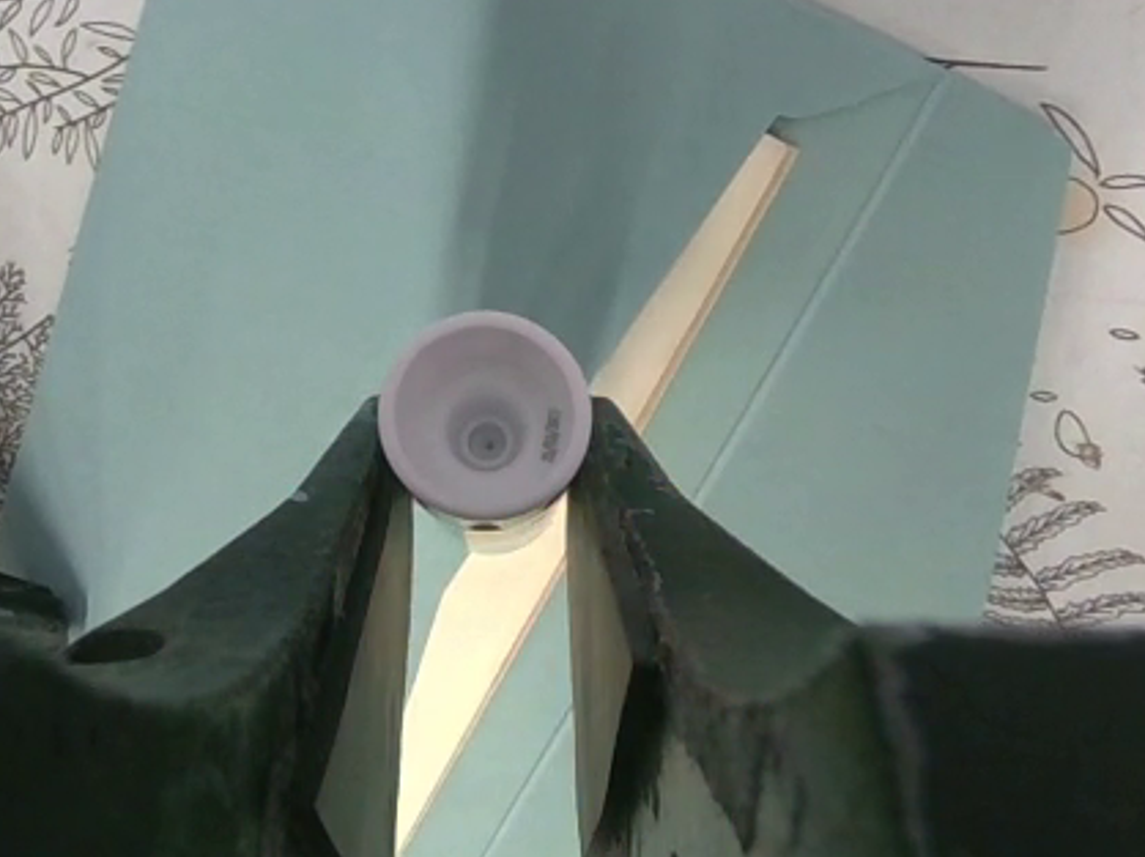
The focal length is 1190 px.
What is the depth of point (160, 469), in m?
0.21
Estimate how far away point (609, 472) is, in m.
0.11
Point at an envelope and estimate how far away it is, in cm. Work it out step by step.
Pixel: (456, 94)
Edges: (103, 167), (1016, 419)
Apparent size = sqrt((1016 - 103)**2 + (419 - 167)**2) = 947 px
True size ~ 14.5 cm
Depth = focal length * true size / apparent size = 1190 * 14.5 / 947 = 18.2 cm
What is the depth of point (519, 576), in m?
0.20
